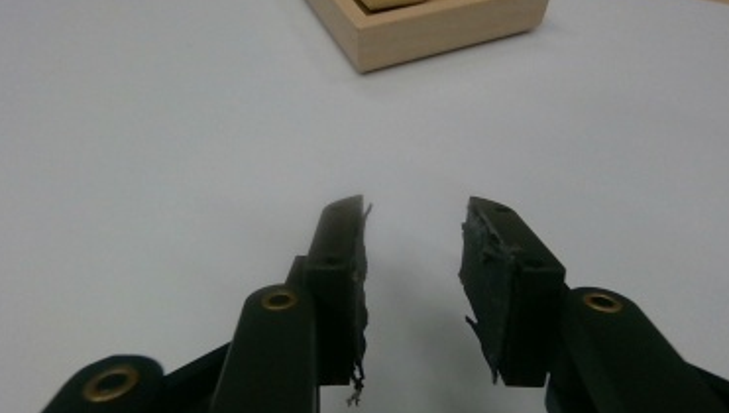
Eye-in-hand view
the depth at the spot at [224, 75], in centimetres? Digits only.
23.7
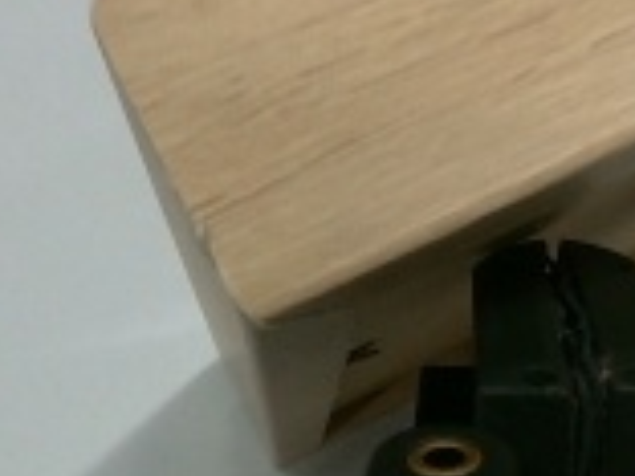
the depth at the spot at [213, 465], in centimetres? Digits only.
17.3
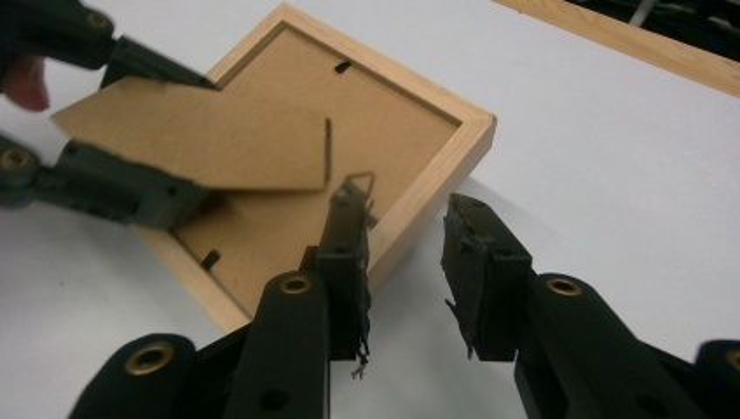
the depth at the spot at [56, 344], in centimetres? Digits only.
14.8
